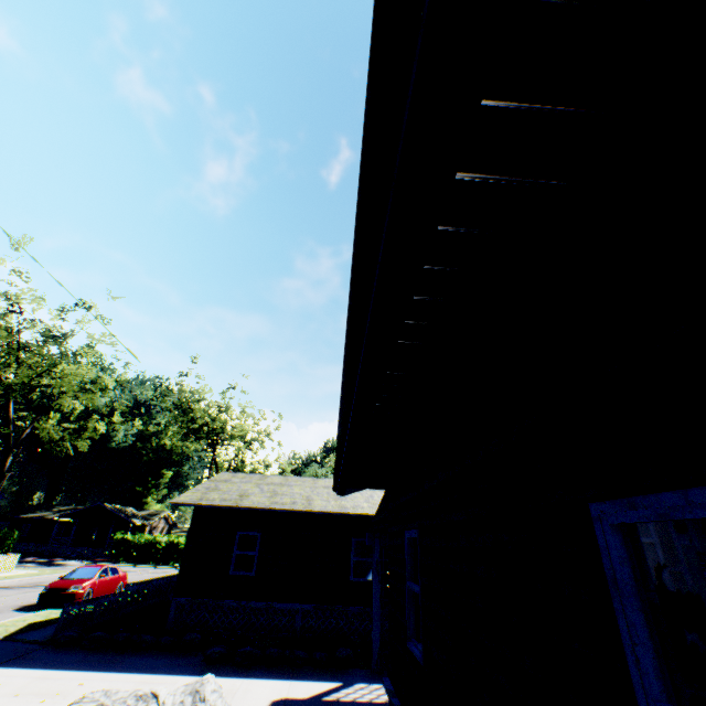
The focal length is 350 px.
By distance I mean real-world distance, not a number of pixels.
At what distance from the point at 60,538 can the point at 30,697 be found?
2408 inches

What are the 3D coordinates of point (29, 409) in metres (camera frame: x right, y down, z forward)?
(-63.34, 11.11, 69.06)

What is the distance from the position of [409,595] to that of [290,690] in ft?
19.9

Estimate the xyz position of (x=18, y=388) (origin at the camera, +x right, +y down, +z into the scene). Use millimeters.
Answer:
(-25119, 2690, 26484)

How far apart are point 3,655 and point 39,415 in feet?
92.4

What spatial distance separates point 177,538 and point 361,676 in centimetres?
4216

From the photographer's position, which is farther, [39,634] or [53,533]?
[53,533]

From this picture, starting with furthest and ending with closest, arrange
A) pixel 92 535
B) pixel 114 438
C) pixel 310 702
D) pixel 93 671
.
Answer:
1. pixel 114 438
2. pixel 92 535
3. pixel 93 671
4. pixel 310 702

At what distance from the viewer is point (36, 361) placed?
28469 mm

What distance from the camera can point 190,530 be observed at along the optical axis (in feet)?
50.1

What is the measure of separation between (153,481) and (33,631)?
71.4m

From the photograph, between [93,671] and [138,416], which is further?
[138,416]

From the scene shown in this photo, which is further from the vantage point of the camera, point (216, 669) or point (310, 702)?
point (216, 669)

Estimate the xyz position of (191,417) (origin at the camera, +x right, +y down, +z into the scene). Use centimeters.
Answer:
(-2678, 1069, 5850)

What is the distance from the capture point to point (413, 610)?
562 centimetres

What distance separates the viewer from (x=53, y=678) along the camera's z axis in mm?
8773

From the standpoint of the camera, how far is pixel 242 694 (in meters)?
8.51

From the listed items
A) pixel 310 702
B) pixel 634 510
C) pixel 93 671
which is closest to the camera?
pixel 634 510

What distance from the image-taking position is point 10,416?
95.8 ft

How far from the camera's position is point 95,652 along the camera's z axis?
35.5 ft

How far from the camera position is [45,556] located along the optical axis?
44.5 m

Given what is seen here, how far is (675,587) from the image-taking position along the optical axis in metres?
7.76

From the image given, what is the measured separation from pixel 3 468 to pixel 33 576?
877cm
